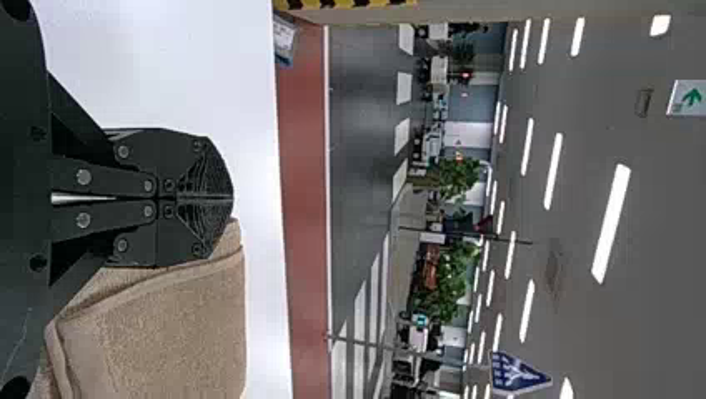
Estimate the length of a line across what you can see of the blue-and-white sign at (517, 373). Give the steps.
Physical span ≈ 43.9 cm
Edge pixels: (492, 373), (543, 373)
Apparent span = 543 - 492 = 51 px
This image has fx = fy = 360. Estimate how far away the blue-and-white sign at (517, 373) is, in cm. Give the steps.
Depth = focal length · physical span / apparent span = 360 · 43.9 / 51 = 309.9 cm
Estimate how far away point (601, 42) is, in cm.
451.8
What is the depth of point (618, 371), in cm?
334.1
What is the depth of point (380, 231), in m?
6.19
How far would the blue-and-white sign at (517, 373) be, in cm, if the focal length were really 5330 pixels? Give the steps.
Depth = focal length · physical span / apparent span = 5330 · 43.9 / 51 = 4588.0 cm
